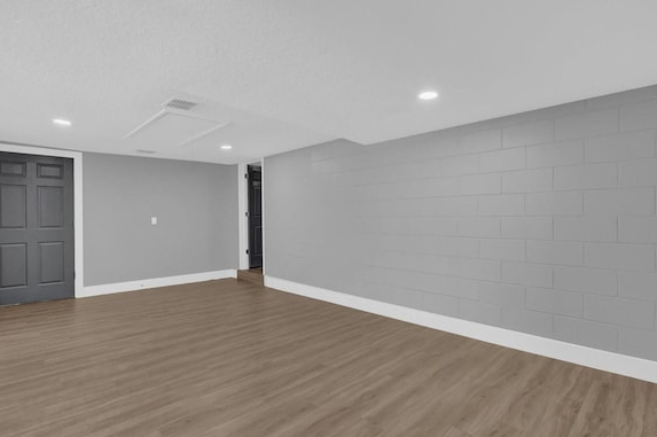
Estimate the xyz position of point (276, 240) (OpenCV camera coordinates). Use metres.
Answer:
(-0.94, 0.40, 6.12)

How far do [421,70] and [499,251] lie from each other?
207 cm

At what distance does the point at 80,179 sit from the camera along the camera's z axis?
5.60 meters

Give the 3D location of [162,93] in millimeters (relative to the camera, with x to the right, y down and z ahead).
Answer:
(-1479, -1114, 2981)

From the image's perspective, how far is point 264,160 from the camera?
21.0 ft

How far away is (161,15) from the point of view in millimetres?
1786

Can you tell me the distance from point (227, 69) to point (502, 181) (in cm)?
282

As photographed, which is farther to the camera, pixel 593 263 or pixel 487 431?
pixel 593 263

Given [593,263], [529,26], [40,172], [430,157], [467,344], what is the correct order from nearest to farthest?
[529,26]
[593,263]
[467,344]
[430,157]
[40,172]

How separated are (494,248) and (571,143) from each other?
1.20 metres

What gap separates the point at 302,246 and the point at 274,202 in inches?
43.2

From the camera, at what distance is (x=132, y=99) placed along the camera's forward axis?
313 centimetres

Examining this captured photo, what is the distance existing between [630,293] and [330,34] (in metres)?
3.09

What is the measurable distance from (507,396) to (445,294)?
150cm

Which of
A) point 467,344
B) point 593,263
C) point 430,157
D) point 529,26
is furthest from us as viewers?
point 430,157

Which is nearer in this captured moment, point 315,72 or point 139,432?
point 139,432

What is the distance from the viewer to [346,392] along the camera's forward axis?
247 cm

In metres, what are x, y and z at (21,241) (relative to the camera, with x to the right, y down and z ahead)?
(-4.64, 0.35, 5.10)

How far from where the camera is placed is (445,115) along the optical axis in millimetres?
3414

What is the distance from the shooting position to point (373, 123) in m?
3.71

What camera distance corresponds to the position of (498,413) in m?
2.20

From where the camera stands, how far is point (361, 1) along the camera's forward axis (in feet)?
5.45
